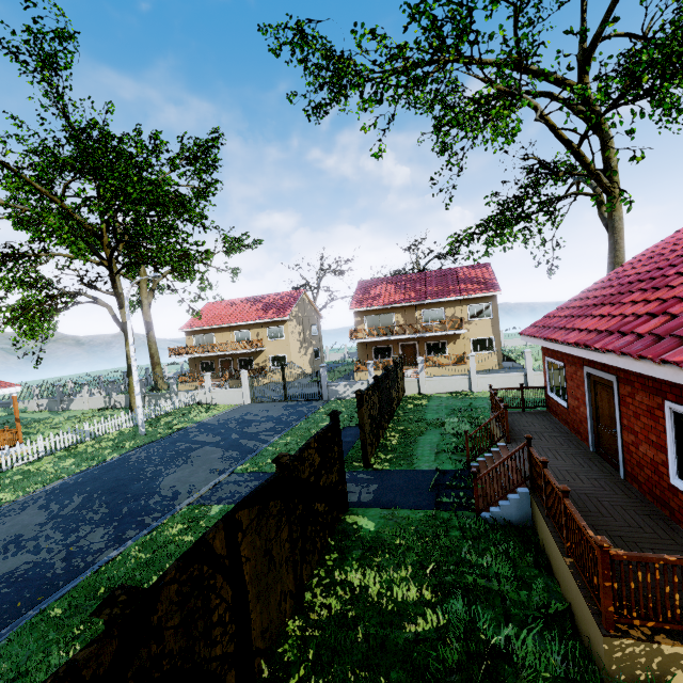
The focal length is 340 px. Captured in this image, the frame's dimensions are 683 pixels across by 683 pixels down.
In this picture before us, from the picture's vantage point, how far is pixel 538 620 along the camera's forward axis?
499 centimetres

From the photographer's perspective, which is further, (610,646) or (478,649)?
(478,649)

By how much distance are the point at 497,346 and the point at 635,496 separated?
24869mm

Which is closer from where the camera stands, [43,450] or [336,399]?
[43,450]

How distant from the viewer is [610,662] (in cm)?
396

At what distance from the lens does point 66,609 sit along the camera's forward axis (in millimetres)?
6504

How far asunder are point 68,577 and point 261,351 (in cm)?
2950

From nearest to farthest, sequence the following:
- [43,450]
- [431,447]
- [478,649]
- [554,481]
1. [478,649]
2. [554,481]
3. [431,447]
4. [43,450]

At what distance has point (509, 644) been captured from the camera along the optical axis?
4785 mm

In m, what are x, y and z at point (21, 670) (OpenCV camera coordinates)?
(-4.99, 5.14, 5.34)

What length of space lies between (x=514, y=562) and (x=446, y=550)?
121cm

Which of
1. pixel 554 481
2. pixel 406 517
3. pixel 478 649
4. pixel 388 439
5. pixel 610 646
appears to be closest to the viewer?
pixel 610 646

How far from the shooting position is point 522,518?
7.39 meters

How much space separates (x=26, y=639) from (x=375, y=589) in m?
5.97

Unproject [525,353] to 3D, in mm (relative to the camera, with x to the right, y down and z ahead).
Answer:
(10908, 727, 20234)

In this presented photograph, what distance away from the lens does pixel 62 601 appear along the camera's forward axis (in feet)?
22.0

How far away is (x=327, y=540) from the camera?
744 centimetres

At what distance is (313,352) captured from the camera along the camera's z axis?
4178 cm

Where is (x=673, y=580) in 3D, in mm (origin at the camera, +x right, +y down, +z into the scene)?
(3711, 2663, 3812)

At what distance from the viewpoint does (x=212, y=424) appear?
803 inches

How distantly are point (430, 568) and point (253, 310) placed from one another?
3481cm

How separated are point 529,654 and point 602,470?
5182 mm

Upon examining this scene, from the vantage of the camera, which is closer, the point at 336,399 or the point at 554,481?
the point at 554,481
